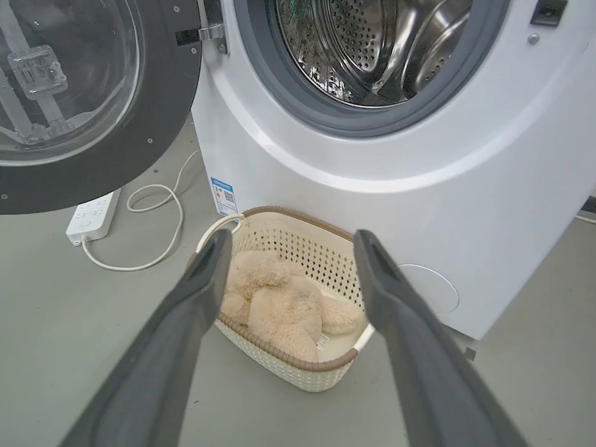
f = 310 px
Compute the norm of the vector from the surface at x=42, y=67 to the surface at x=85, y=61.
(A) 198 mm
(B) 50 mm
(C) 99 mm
B
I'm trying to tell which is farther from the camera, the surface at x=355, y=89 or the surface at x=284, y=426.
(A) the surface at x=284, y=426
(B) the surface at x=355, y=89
B
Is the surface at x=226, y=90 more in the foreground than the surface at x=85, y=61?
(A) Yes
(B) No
B
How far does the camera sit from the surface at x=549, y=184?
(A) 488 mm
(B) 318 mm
B
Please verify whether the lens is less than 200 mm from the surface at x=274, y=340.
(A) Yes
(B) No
B
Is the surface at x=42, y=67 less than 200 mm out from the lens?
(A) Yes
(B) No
B
